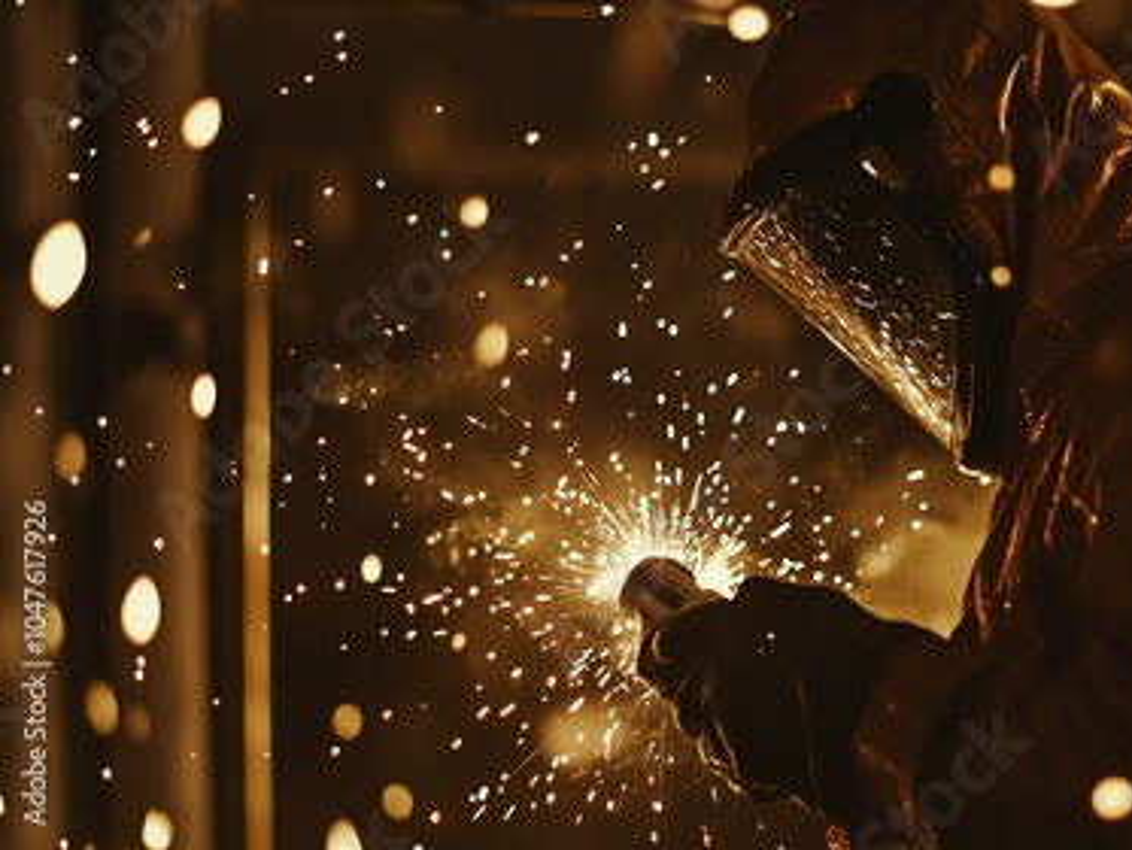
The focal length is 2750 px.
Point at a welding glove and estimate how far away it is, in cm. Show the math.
Pixel: (775, 684)
Edges: (644, 639), (860, 714)
Span in pixels = sqrt((860 - 644)**2 + (714 - 639)**2) = 229 px
Real span ~ 16.8 cm
Distance = focal length * real span / span in pixels = 2750 * 16.8 / 229 = 201.7 cm
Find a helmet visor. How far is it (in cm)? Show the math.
Pixel: (863, 280)
Edges: (787, 186), (957, 441)
Span in pixels = sqrt((957 - 787)**2 + (441 - 186)**2) = 306 px
Real span ~ 24.2 cm
Distance = focal length * real span / span in pixels = 2750 * 24.2 / 306 = 217.5 cm
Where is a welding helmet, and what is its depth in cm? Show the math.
Pixel: (881, 262)
Edges: (802, 132), (996, 456)
Span in pixels = sqrt((996 - 802)**2 + (456 - 132)**2) = 378 px
Real span ~ 29.4 cm
Distance = focal length * real span / span in pixels = 2750 * 29.4 / 378 = 213.9 cm
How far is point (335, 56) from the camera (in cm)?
261.8
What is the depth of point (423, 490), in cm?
261.5
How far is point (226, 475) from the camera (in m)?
2.58
